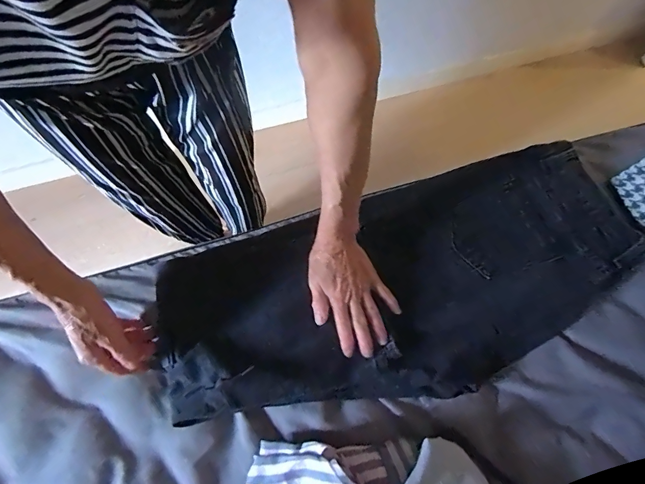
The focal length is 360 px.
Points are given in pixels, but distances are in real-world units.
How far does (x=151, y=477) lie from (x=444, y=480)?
34.5 cm

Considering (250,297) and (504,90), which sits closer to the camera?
(250,297)

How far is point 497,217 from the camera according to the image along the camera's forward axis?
0.55m

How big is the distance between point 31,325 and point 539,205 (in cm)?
75.7

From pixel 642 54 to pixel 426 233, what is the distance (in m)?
1.76

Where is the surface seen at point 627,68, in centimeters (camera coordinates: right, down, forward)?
(135.8, -77.1, 163.2)

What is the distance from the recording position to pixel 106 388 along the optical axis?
1.533 feet

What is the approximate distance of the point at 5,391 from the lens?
18.12 inches

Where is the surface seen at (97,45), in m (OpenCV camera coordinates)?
(-0.149, -0.130, 0.239)

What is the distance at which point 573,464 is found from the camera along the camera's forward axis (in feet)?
1.53

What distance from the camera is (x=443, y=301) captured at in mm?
520

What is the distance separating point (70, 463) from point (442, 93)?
206.8cm

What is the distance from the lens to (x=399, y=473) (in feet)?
1.37

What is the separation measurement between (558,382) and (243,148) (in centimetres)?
59.5

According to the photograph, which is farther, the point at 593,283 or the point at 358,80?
the point at 593,283

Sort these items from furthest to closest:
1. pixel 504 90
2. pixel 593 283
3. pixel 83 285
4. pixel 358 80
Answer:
pixel 504 90, pixel 593 283, pixel 83 285, pixel 358 80

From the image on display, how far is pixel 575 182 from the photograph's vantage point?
0.58 meters

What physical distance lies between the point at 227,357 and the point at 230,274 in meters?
0.12

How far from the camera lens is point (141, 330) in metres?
0.50

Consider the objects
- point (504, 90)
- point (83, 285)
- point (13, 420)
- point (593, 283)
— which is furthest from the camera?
point (504, 90)

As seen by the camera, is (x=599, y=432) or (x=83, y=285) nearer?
(x=83, y=285)

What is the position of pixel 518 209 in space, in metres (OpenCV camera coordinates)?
(0.302, -0.050, 0.564)

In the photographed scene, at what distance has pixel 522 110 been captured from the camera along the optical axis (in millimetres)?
1818
